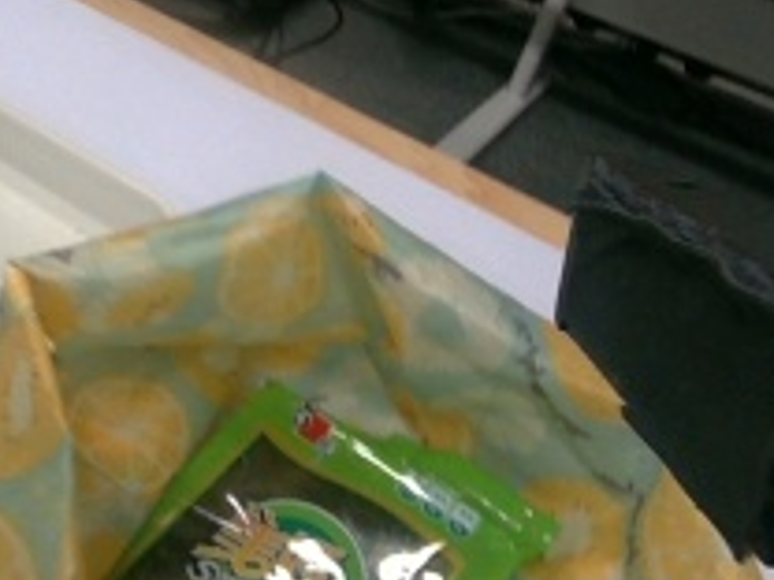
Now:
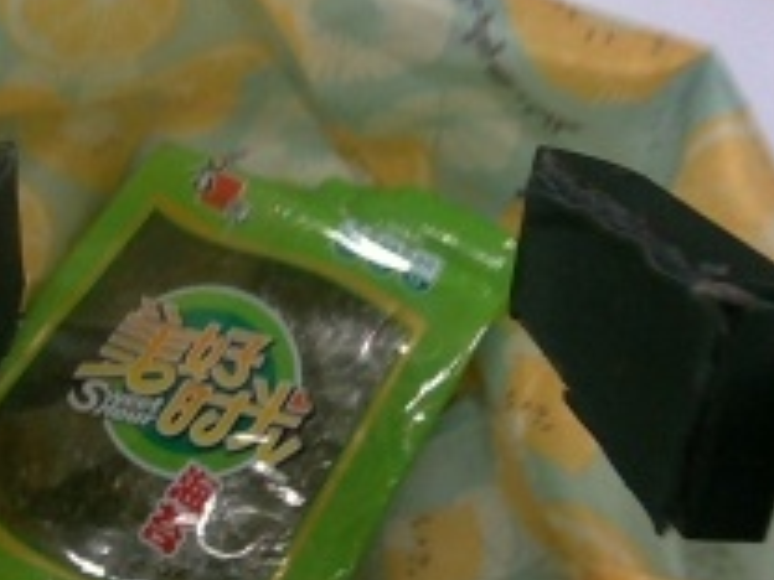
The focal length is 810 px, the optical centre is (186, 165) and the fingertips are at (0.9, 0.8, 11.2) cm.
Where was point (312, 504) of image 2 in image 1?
out of view
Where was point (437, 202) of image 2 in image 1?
[475, 468]
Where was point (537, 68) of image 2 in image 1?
[566, 390]
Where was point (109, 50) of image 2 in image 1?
[269, 317]
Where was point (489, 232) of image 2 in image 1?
[514, 500]
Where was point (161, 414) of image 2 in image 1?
out of view
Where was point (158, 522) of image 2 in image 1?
out of view
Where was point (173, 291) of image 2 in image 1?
[271, 500]
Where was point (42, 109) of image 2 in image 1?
[205, 345]
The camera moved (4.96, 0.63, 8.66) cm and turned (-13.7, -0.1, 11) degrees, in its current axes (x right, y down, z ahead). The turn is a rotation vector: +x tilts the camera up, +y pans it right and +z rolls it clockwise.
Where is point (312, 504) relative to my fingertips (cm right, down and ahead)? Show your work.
In image 1: out of view, so can't triangulate
Depth ≈ 17.9 cm
Right of the camera = (x − centre x) × depth / focal length = (312 − 186) × 17.9 / 810 = 2.8 cm
Down from the camera = (y − centre y) × depth / focal length = (504 − 165) × 17.9 / 810 = 7.5 cm
From the fingertips = (right, down, depth) − fingertips = (2.8, 7.5, 17.9) − (0.9, 0.8, 11.2) = (1.9, 6.7, 6.7) cm
Between the fingers? no
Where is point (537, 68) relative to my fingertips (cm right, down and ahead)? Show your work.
In image 1: (566, 390)
Lens distortion: small
Without the rotation = (566, 390) rotated by (13.7, 0.1, -11) degrees = (575, 118)
Parallax in y = 118 − 68 = 50 px
Pixels from centre = 118 − 165 = -47 px
Depth = (focal length × move down − pixels from centre × move ahead) / parallax = (810 × 0.63 − (-47) × 8.66) / 50 = (510.3 − (-407.02)) / 50 = 917.32 / 50 = 18.3 cm
Right of the camera = (x − centre x) × depth / focal length = (537 − 186) × 18.3 / 810 = 7.9 cm
Down from the camera = (y − centre y) × depth / focal length = (68 − 165) × 18.3 / 810 = -2.2 cm
From the fingertips = (right, down, depth) − fingertips = (7.9, -2.2, 18.3) − (0.9, 0.8, 11.2) = (7.0, -3.0, 7.1) cm
Between the fingers? no
